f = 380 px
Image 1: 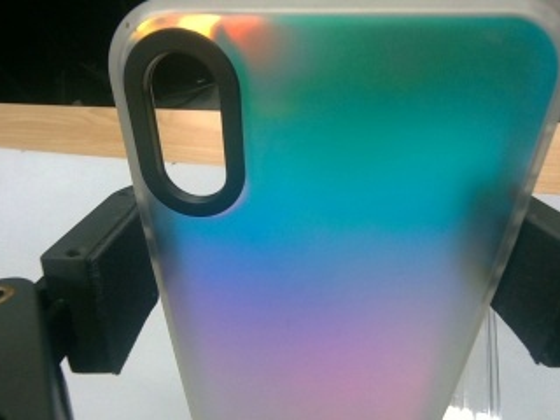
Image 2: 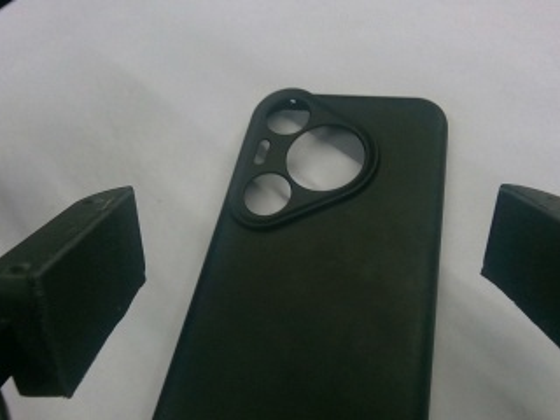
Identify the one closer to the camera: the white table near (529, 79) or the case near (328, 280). the case
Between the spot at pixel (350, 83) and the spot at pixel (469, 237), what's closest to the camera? the spot at pixel (469, 237)
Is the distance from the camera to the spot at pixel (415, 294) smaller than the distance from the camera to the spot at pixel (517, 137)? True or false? true
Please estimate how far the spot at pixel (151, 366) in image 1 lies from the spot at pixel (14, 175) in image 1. roughly 29.5 cm
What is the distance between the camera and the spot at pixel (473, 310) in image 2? roughly 11.3 cm
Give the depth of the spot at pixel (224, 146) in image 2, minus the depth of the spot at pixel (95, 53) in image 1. -123.0 cm
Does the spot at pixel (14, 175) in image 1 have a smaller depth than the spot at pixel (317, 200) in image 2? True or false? false
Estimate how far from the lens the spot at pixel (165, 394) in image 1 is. roughly 23.2 cm
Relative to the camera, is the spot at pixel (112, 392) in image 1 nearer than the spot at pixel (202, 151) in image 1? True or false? true
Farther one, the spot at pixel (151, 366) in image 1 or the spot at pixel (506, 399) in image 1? the spot at pixel (151, 366) in image 1
